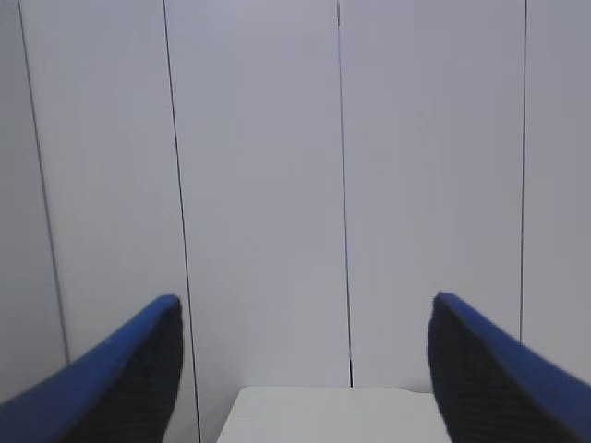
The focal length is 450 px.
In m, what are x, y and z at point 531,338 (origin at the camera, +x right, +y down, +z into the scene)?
(0.553, 0.309, 1.078)

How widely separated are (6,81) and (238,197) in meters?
0.572

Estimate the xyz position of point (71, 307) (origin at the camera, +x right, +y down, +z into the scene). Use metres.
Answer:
(-0.577, 0.259, 1.177)

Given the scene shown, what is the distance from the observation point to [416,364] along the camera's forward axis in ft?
3.666

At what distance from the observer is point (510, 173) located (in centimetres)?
102.2

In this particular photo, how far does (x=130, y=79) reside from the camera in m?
1.067

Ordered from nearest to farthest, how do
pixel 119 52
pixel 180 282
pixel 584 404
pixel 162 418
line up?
1. pixel 584 404
2. pixel 162 418
3. pixel 119 52
4. pixel 180 282

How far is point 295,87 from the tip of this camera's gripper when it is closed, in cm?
95.9

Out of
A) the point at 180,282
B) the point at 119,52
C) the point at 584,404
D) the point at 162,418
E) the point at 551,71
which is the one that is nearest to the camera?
the point at 584,404

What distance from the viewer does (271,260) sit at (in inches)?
43.68

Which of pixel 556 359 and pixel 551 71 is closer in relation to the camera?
pixel 551 71

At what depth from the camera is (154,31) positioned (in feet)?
3.421

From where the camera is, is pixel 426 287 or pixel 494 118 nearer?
pixel 494 118

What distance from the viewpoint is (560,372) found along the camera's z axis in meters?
0.079

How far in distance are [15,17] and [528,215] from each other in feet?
4.113

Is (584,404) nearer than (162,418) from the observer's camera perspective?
Yes

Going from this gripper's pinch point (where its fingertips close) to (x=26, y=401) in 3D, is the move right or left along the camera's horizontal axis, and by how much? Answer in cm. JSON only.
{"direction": "left", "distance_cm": 4.6}

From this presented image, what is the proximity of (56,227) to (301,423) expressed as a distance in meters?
0.756

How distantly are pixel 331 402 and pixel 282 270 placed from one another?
12.99 inches

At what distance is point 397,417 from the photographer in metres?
1.004

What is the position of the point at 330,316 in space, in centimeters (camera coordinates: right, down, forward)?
(8.4, 26.9, 111.9)

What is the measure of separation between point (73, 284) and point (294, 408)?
0.633m

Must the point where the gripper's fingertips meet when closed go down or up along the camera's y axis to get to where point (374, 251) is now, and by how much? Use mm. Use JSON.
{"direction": "down", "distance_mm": 74}

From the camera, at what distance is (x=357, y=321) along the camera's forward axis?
3.655ft

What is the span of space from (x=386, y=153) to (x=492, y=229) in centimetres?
29.9

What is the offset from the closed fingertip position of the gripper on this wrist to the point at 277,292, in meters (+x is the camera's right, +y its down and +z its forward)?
(-0.048, 0.179, 1.001)

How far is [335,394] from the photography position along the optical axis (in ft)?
3.670
